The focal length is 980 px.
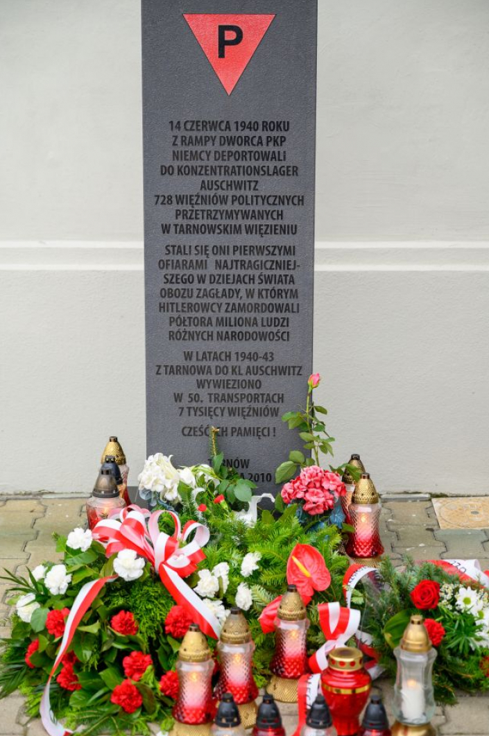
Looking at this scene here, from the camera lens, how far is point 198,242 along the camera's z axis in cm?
464

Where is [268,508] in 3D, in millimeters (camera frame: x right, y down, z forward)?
(117, 675, 4703)

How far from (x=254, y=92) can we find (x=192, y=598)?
236cm

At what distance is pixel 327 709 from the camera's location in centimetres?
300

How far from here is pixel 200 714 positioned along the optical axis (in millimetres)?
3177

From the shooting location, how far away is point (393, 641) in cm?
339

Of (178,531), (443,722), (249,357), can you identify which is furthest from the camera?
(249,357)

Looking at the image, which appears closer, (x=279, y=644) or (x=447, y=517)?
(x=279, y=644)

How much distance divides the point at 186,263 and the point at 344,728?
230cm

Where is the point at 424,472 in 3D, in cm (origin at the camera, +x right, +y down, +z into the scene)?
(106, 62, 578)

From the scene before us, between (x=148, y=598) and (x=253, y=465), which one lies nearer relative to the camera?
(x=148, y=598)

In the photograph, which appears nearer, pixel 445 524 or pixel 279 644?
pixel 279 644

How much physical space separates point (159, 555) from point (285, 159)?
6.49 ft

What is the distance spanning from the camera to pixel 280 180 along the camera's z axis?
4589 mm

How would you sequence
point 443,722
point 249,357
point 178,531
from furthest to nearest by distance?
1. point 249,357
2. point 178,531
3. point 443,722

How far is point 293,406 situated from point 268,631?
4.53 feet

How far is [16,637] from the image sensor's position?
3.63m

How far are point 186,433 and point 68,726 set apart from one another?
1799 mm

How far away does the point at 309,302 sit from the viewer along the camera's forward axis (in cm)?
467

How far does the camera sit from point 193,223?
15.2 feet

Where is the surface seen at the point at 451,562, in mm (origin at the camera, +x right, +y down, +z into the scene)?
(832, 782, 3917)

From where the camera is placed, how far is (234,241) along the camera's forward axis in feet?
15.2

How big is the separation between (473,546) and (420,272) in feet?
5.23
